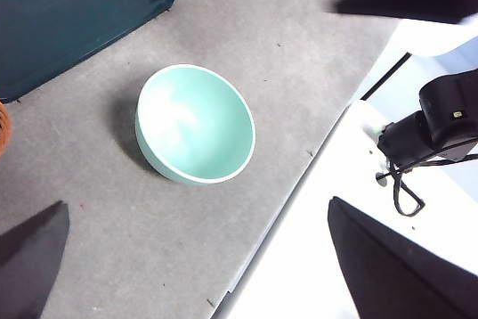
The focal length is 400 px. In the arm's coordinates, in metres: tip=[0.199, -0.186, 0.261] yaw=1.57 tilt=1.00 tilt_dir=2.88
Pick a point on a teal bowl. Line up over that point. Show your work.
Teal bowl: at (194, 118)
Going straight down, the gripper lands at: (83, 315)
Gap right in the picture: about 0.086 m
Gap up in the picture: about 0.193 m
Picture right, in the arm's axes = (cos(yaw), sin(yaw)) = (cos(1.57), sin(1.57)) = (0.001, 1.000)
Picture up, in the arm's axes = (-sin(yaw), cos(yaw)) = (-1.000, 0.001)
Move = gap right * picture right + gap up * picture up = 0.086 * (0.001, 1.000) + 0.193 * (-1.000, 0.001) = (-0.193, 0.086) m
Goal = tip + move = (0.199, -0.186) + (-0.193, 0.086) = (0.006, -0.100) m
Distance to move = sqrt((-0.193)^2 + 0.086^2) = 0.211 m
Lined up before moving (within 0.02 m)? 0.211 >= 0.02, so no
